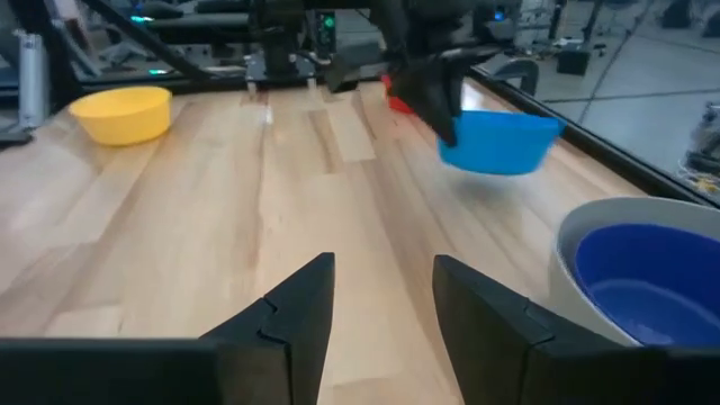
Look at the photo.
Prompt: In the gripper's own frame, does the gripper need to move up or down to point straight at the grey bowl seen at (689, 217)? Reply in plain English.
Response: In the end effector's frame, the vertical direction toward the grey bowl seen at (689, 217) is down.

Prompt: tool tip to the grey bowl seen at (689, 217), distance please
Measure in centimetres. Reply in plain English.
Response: The gap between the jaw tips and the grey bowl seen at (689, 217) is about 25.0 cm.

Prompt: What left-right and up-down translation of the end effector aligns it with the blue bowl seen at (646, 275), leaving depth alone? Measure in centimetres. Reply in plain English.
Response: The in-plane displacement between the gripper axis and the blue bowl seen at (646, 275) amounts to 19.0 cm to the right and 7.8 cm down.

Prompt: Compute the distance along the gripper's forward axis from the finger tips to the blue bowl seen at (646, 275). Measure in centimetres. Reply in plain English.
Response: The along-axis distance from the fingertips to the blue bowl seen at (646, 275) works out to 12.2 cm.

